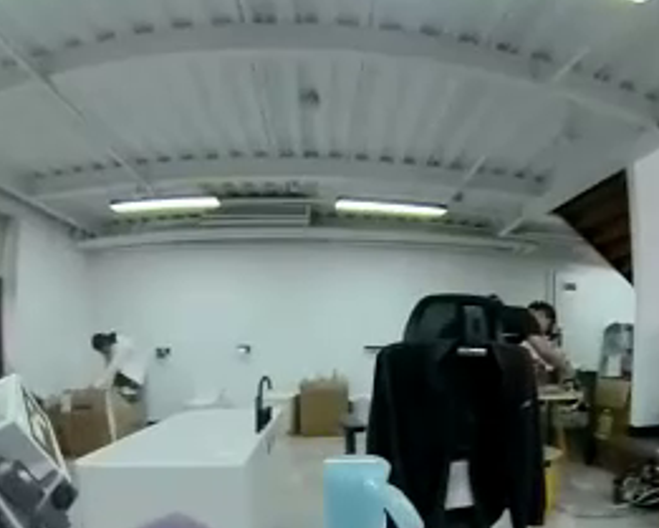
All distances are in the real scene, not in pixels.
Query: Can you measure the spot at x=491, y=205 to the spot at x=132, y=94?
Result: 3.91 metres or so.
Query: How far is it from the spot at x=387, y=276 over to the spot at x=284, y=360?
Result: It comes to 1.80 metres.
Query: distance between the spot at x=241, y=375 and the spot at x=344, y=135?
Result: About 3.29 metres.
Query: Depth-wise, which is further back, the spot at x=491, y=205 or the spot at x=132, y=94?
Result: The spot at x=491, y=205 is further.
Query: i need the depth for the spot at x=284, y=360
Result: It's 5.08 metres away.
